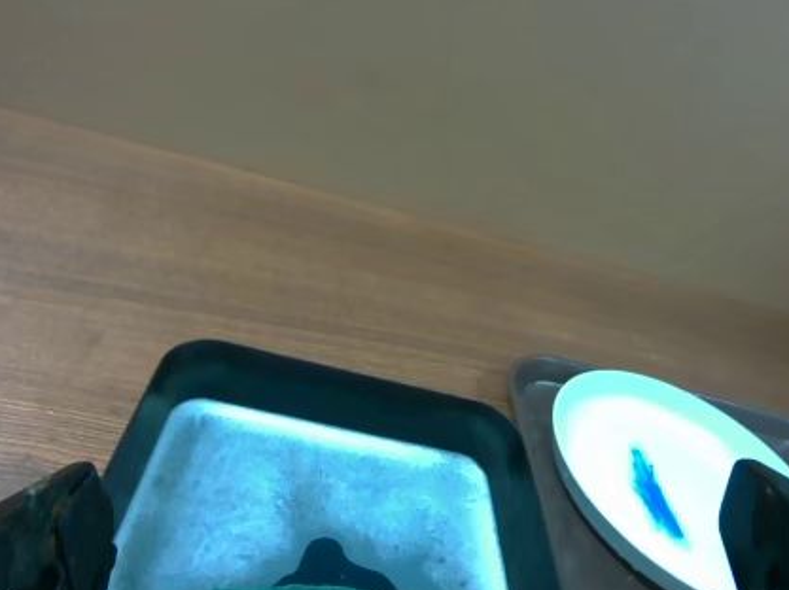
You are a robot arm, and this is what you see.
**Question:** Am I, at my fingertips, closer than 30 cm to the plate @ x=649, y=447? Answer in JSON.
**Answer:** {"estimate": false}

